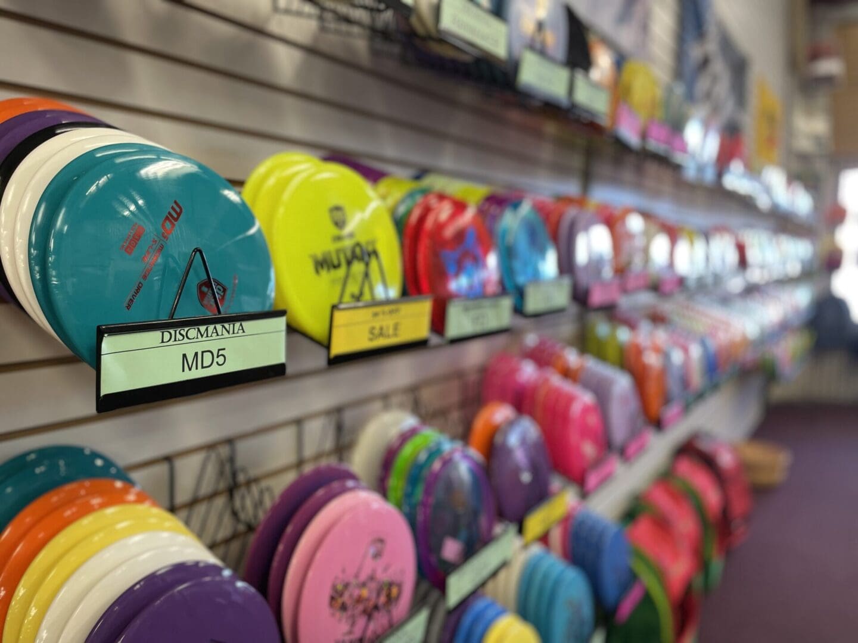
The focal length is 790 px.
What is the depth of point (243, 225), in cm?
82.1
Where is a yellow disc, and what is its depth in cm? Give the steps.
Pixel: (331, 247)
Edges: (321, 343), (341, 167)
Size in the image = sqrt((341 - 321)**2 + (343 - 167)**2) = 177 px
Real size ~ 21.6 cm
Depth = focal length * real size / size in the image = 790 * 21.6 / 177 = 96.4 cm
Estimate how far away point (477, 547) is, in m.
1.21
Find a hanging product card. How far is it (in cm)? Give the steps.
Pixel: (186, 356)
Edges: (95, 372), (284, 339)
Size in the image = sqrt((284 - 95)**2 + (372 - 339)**2) = 192 px
Real size ~ 17.4 cm
Depth = focal length * real size / size in the image = 790 * 17.4 / 192 = 71.6 cm
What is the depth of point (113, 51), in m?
0.96
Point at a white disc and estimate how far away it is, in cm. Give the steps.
Pixel: (33, 193)
Edges: (18, 297), (80, 130)
Size in the image = sqrt((80 - 18)**2 + (297 - 130)**2) = 178 px
Real size ~ 16.0 cm
Depth = focal length * real size / size in the image = 790 * 16.0 / 178 = 71.0 cm
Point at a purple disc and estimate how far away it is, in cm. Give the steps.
Pixel: (297, 533)
Edges: (266, 596), (335, 480)
Size in the image = sqrt((335 - 266)**2 + (596 - 480)**2) = 135 px
Real size ~ 16.2 cm
Depth = focal length * real size / size in the image = 790 * 16.2 / 135 = 94.8 cm
